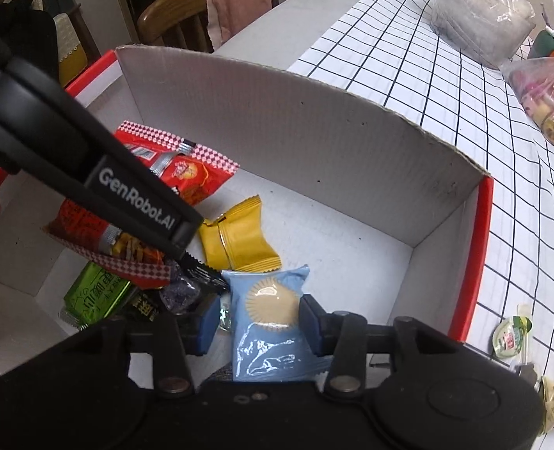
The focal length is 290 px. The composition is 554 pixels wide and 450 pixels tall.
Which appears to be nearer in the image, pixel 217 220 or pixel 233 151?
pixel 217 220

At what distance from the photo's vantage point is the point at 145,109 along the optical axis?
23.0 centimetres

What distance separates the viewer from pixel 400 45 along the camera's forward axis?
1.206 feet

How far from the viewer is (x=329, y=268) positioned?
0.695 feet

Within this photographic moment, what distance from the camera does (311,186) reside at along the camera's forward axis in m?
0.221

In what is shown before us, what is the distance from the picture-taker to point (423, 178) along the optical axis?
0.512 ft

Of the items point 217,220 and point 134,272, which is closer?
point 134,272

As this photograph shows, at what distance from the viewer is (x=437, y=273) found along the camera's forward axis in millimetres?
147

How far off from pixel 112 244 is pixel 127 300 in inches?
2.29

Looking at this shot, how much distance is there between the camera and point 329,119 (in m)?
0.160

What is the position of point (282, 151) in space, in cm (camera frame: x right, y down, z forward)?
(0.4, -5.3, 20.5)

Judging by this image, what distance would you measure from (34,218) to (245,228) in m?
0.169

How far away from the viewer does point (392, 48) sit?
1.178ft

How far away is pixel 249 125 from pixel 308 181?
0.202 feet

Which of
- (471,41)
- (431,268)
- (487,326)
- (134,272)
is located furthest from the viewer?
(471,41)

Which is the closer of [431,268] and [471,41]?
[431,268]

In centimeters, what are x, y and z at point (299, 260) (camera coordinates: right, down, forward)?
(1.6, 2.6, 21.4)

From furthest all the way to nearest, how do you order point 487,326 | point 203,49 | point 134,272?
point 203,49 > point 487,326 > point 134,272

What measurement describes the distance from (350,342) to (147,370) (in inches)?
6.29

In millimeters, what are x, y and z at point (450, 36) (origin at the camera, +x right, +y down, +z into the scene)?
(331, -355, 385)

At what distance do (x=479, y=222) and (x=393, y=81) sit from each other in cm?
27.5

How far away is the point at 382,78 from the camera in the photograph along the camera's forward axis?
318 mm

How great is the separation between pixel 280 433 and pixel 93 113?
0.781ft
